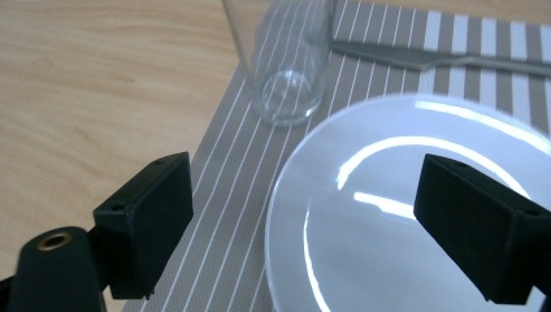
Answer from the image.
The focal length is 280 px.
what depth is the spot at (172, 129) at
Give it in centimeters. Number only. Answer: 22.7
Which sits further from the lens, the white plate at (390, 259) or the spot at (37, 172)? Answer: spot at (37, 172)
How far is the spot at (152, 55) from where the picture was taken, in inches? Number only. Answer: 10.5
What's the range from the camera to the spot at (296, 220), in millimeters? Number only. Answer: 176
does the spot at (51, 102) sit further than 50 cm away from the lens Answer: No.
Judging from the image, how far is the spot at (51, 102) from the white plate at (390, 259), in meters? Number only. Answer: 0.303
